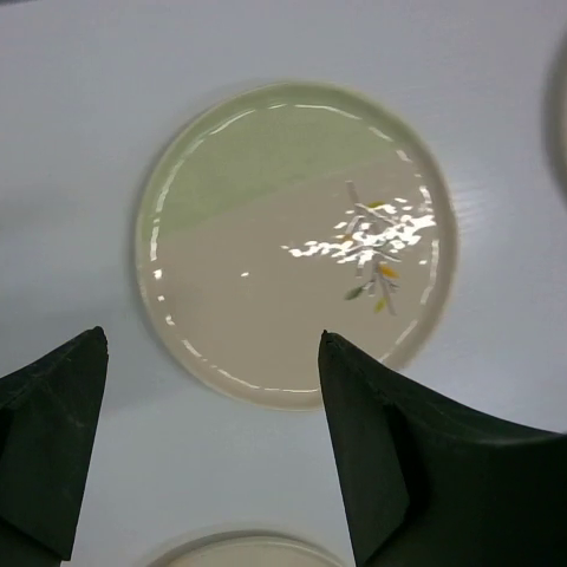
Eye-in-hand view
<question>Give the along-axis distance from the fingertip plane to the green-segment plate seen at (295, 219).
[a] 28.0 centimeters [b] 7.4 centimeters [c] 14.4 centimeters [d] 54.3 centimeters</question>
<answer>[c] 14.4 centimeters</answer>
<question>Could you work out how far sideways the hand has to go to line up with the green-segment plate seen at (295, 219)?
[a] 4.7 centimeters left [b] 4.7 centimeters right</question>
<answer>[b] 4.7 centimeters right</answer>
